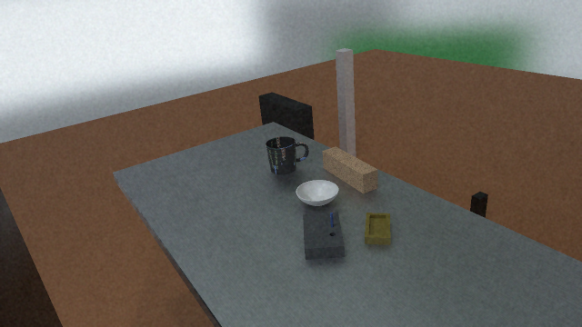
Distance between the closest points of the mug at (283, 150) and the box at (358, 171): 4.3 centimeters
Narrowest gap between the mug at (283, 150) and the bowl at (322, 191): 11.4 centimeters
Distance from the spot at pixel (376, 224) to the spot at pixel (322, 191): 17.4 centimeters
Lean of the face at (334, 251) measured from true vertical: 2°
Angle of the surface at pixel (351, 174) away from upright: 1°
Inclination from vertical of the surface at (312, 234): 90°
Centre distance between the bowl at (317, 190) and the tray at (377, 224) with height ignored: 16.8 centimeters
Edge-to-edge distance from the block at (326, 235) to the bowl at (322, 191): 4.0 centimeters
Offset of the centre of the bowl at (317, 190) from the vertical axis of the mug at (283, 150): 19.6 centimeters
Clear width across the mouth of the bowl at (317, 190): 9.0 centimeters
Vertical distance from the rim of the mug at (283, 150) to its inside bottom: 7.2 centimeters
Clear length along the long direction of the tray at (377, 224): 6.8 centimeters
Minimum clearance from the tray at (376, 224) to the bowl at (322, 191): 8.0 centimeters
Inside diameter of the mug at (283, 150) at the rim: 7.3 centimeters
